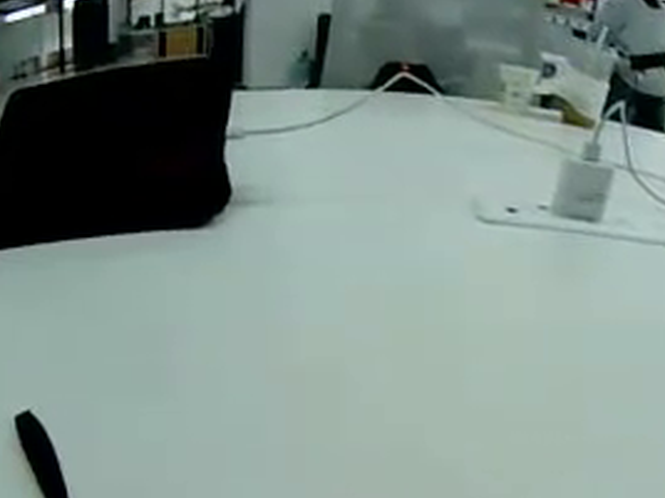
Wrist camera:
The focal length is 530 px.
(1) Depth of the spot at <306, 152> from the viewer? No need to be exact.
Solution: around 60 centimetres
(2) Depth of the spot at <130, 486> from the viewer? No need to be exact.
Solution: around 19 centimetres
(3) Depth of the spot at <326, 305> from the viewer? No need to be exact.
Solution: around 30 centimetres
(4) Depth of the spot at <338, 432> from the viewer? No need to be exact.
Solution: around 21 centimetres
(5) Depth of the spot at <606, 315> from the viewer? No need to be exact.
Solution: around 29 centimetres
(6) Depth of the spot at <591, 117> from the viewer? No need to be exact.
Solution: around 82 centimetres
